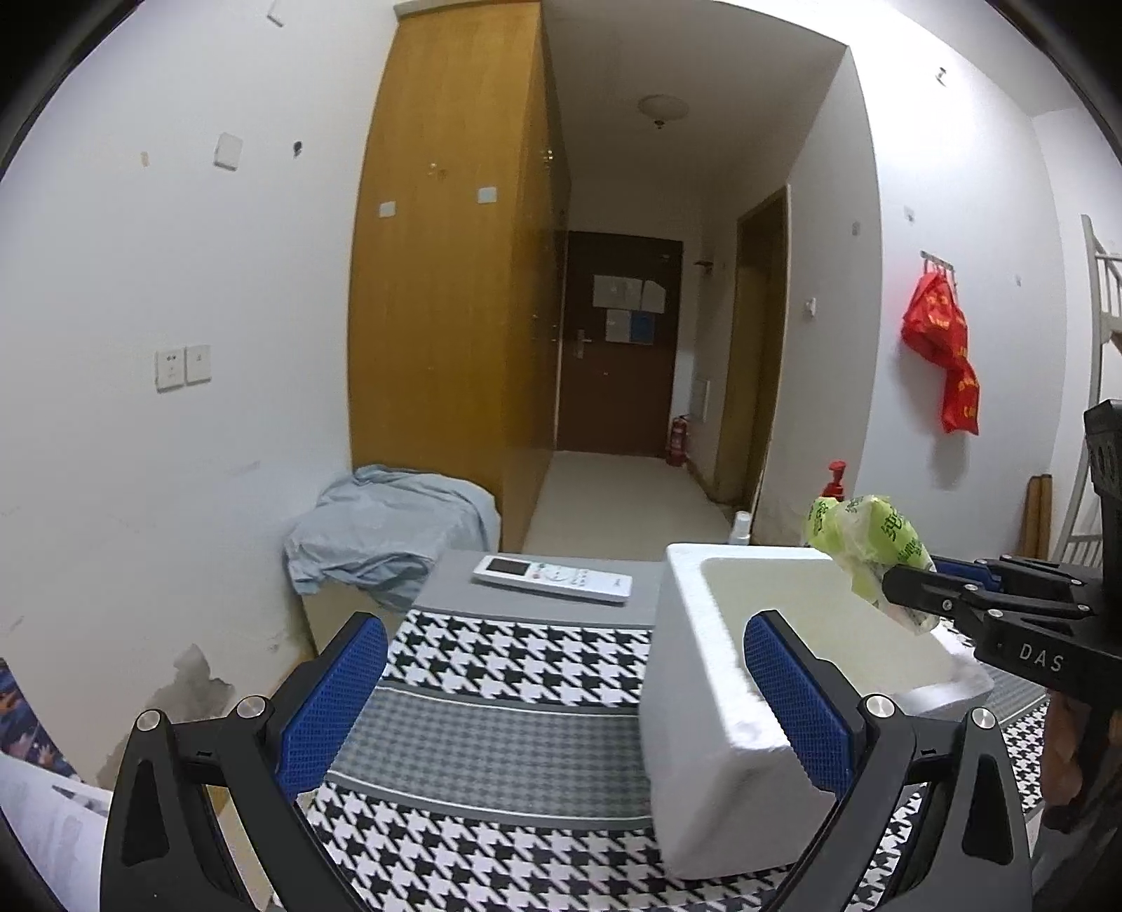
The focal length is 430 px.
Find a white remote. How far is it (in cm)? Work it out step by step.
Location: (504, 571)
Edge pixels: (476, 567), (629, 590)
Span in pixels = √((629 - 476)² + (590 - 567)²) = 155 px
Physical span ≈ 19.4 cm
Distance = focal length × physical span / span in pixels = 430 × 19.4 / 155 = 53.8 cm
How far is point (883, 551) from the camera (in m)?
0.16
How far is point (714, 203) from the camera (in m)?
2.89
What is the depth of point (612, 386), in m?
3.88
